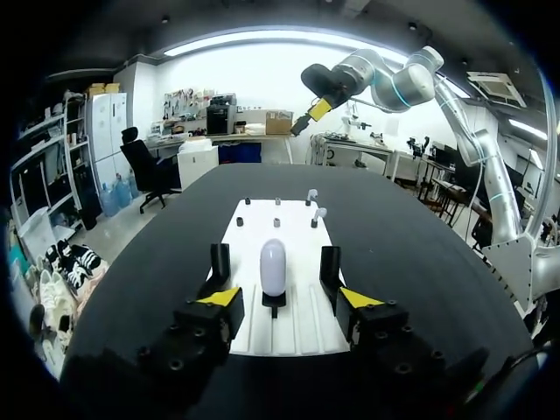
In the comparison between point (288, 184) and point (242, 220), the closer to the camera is point (242, 220).
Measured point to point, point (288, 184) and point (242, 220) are 9.5 inches apart.
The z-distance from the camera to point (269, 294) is 5.9 inches.
